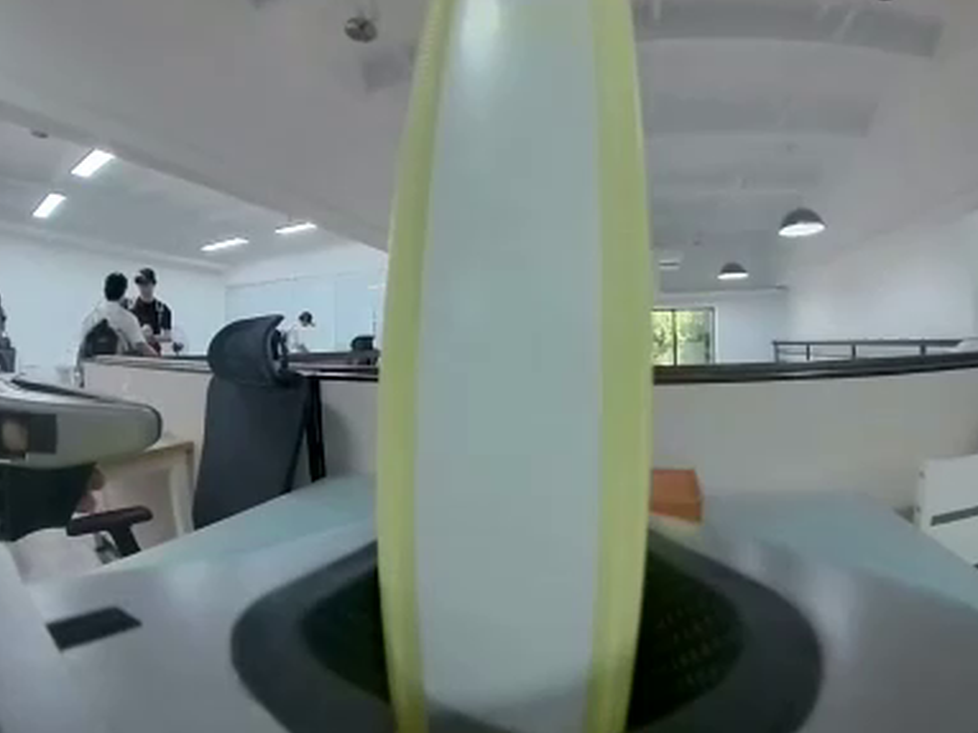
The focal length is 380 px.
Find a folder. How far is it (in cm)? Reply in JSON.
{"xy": [506, 317], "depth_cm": 5.9}
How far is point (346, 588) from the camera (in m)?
0.055
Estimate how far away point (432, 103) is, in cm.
6.4
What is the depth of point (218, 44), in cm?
187.9
